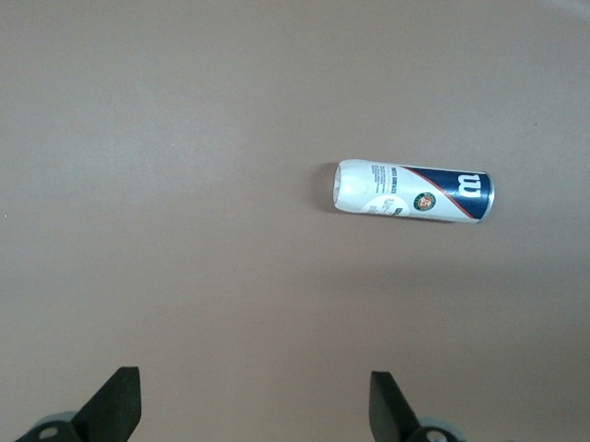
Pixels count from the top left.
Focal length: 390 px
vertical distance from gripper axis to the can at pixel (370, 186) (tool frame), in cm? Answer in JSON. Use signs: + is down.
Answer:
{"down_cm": -11.0}
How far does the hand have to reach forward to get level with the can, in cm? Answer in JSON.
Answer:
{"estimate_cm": 37.8}
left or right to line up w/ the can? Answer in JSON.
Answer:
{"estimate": "right"}
